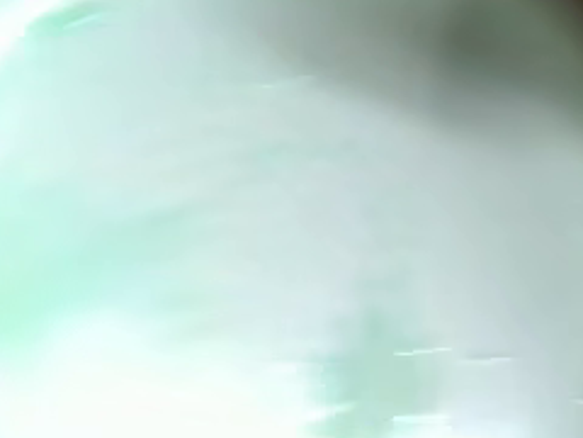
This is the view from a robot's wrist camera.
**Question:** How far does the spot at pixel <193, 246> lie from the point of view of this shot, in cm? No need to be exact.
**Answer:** 17

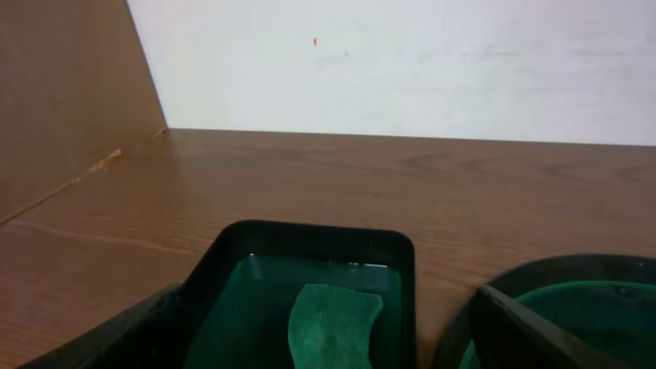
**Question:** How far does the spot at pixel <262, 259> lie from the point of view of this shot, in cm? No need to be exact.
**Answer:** 35

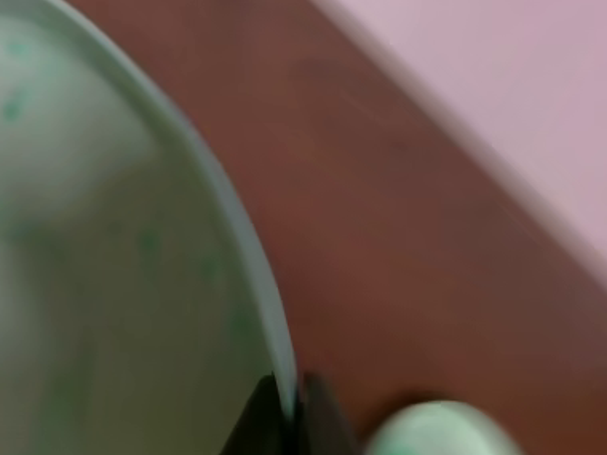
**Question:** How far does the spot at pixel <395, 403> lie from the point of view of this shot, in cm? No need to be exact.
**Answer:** 40

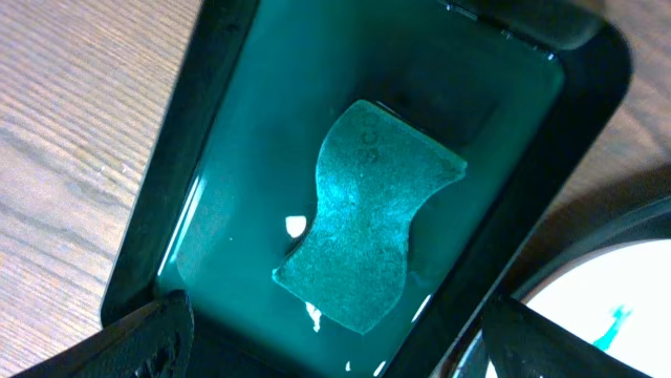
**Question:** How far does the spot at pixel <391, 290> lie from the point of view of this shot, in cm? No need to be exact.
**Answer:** 19

